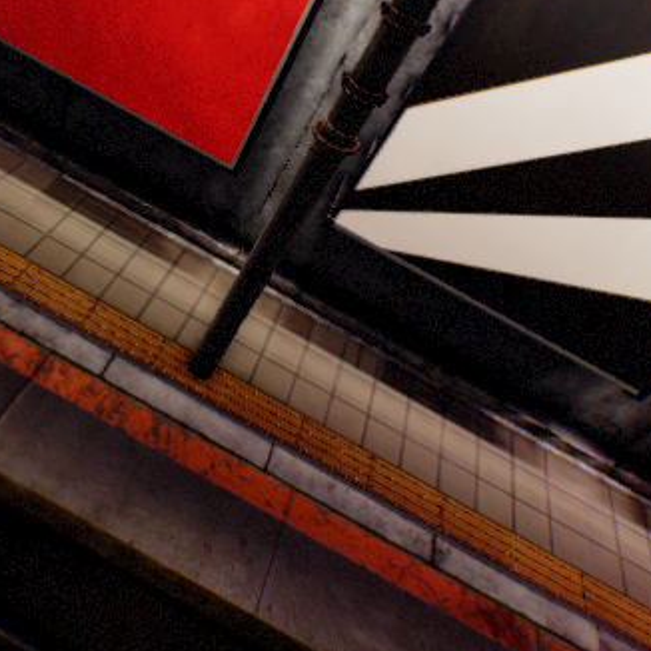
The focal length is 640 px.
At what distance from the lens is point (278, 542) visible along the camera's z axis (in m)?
4.64

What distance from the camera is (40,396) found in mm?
4380

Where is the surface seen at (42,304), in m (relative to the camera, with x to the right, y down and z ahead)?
(-2.17, -0.17, 4.77)

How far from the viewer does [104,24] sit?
4.07 meters

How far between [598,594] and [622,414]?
153cm

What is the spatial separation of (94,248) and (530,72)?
3.69 metres

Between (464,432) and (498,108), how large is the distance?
123 inches

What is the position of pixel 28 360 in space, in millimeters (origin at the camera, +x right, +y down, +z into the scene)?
(-2115, 232, 4483)

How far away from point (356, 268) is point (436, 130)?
195 cm

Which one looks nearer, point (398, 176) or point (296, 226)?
point (296, 226)

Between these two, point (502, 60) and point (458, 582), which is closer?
point (502, 60)

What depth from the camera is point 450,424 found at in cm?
609

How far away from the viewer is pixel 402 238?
474 centimetres

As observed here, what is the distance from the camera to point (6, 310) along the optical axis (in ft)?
15.1

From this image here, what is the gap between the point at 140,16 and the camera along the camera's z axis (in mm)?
3980

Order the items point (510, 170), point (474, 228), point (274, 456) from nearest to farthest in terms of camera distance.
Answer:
point (510, 170) < point (474, 228) < point (274, 456)

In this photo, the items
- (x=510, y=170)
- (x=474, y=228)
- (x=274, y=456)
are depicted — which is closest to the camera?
(x=510, y=170)

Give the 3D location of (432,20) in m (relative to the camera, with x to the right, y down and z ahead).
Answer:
(0.76, -2.15, 4.28)

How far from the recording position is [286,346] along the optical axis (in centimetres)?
571

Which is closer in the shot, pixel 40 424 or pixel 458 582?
pixel 40 424

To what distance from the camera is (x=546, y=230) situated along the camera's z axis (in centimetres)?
445

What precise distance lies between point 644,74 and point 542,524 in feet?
12.3

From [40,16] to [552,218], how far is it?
3.86m
